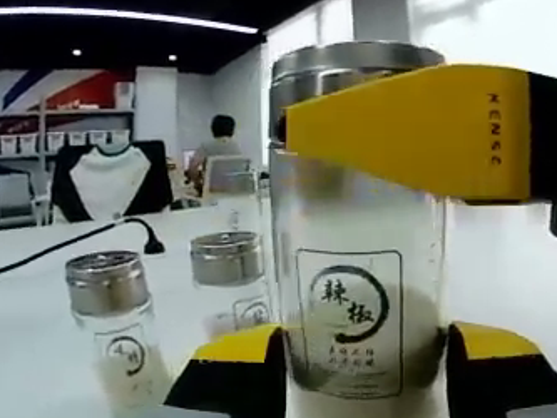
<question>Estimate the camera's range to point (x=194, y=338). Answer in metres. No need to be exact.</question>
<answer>0.27 metres.</answer>
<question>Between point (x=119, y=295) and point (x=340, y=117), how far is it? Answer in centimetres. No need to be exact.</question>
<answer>13 centimetres.</answer>
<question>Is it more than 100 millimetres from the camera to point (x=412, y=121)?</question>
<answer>No.</answer>
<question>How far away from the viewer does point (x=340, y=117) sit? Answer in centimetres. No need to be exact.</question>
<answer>7 centimetres.</answer>
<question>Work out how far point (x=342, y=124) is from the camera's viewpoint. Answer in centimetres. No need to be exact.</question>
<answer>7 centimetres.</answer>
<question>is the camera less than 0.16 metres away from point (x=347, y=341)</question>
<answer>Yes.</answer>
